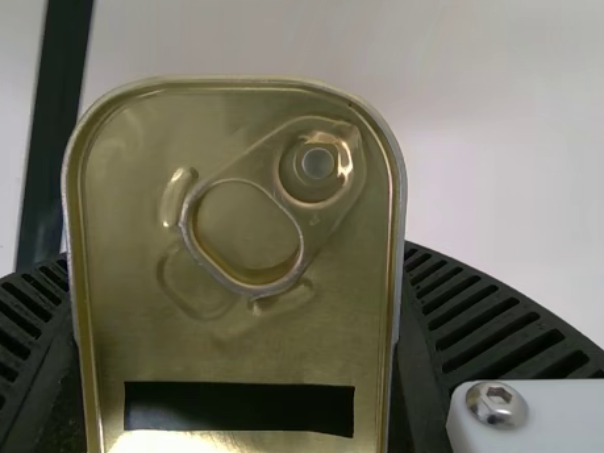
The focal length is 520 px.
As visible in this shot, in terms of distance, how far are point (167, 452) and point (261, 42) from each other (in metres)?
0.154

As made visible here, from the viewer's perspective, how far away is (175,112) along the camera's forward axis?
80mm

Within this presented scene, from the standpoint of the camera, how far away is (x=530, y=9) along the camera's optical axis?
199 millimetres

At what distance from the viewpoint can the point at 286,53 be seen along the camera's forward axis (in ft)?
0.649

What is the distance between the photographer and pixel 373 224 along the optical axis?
84 mm

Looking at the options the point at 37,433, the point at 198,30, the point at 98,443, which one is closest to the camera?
the point at 37,433

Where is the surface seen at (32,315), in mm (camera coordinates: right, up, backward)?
(-47, -15, -88)

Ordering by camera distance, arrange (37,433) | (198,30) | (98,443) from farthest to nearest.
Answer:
(198,30), (98,443), (37,433)

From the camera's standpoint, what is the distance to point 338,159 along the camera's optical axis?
3.24 inches

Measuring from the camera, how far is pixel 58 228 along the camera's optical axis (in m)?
0.204

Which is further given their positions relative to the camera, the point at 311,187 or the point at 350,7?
the point at 350,7

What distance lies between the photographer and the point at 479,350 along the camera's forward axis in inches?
3.23

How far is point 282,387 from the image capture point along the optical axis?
8.8cm

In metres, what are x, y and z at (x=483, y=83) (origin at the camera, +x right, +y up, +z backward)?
(0.070, 0.056, -0.202)

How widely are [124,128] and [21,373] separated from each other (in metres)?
0.040

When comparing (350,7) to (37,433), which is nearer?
(37,433)

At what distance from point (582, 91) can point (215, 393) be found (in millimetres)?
188

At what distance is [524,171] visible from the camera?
0.681ft

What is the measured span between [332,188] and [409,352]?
0.094ft

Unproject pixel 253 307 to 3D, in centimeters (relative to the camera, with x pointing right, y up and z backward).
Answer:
(-0.8, -1.3, -8.6)

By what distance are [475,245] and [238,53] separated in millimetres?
121

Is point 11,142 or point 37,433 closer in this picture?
point 37,433

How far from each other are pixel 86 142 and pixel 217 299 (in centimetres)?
3.3
